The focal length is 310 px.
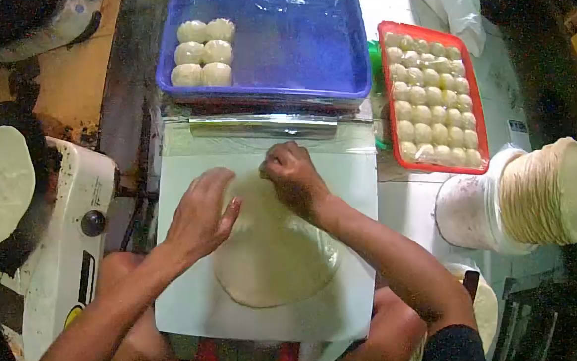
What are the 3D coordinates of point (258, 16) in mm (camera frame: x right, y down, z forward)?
(-39, -296, 495)

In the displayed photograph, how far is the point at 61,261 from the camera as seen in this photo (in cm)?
40.8

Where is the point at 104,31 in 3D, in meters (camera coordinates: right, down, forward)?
(-0.418, -0.371, 0.572)

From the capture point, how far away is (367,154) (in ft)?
1.801

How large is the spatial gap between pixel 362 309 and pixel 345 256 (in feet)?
0.330

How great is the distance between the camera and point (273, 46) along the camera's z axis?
1.620ft

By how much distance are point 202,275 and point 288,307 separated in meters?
0.161

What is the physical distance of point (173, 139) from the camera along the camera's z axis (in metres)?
0.518

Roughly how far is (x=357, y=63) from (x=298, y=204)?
0.852 ft

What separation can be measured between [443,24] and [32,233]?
5.255 feet

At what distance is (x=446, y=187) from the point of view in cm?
99.1

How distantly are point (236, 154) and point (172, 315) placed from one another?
1.004 ft

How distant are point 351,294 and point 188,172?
36.1 centimetres

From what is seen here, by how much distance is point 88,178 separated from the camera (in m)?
0.456

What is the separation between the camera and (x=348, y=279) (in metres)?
0.513

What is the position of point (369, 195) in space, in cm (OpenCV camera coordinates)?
(14.8, 2.7, 54.3)

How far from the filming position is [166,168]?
511 millimetres

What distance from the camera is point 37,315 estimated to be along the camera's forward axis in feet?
1.206
